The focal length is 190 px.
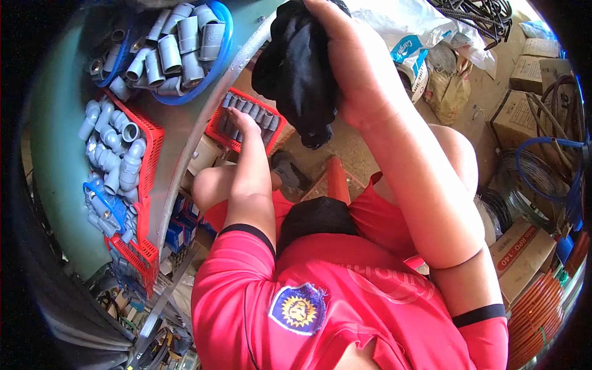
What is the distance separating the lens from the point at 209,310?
144 millimetres

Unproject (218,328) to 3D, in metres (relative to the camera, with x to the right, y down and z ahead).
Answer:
(-0.084, 0.133, 0.131)

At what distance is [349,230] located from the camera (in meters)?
0.390

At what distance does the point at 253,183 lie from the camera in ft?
1.335

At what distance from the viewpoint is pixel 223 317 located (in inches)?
5.52

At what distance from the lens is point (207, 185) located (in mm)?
451

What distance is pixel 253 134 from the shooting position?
52.9 centimetres

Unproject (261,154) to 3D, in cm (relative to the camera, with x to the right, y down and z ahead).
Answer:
(-12.1, -9.5, 49.6)

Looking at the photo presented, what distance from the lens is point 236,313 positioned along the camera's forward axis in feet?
0.476

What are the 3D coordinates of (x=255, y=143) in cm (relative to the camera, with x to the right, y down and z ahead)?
(-14.2, -13.0, 50.9)

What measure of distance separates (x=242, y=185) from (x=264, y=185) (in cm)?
5.1

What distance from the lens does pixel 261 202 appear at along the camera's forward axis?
36.2 cm

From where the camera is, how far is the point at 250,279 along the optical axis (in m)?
0.191
